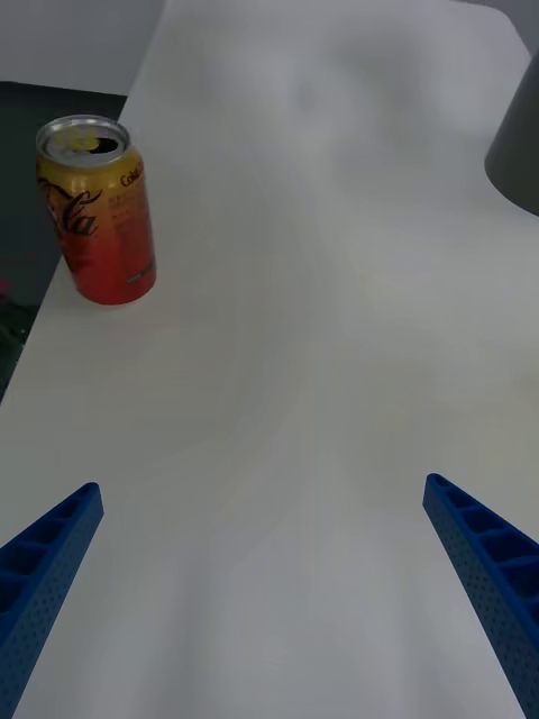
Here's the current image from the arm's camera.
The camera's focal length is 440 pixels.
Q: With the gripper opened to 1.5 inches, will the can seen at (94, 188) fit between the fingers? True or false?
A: False
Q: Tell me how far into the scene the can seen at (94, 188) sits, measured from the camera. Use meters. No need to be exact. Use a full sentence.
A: The estimated depth of the can seen at (94, 188) from the camera is 0.27 meters.
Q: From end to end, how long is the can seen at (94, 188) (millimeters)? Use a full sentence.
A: The object referred to as the can seen at (94, 188) is roughly 135 millimeters long.
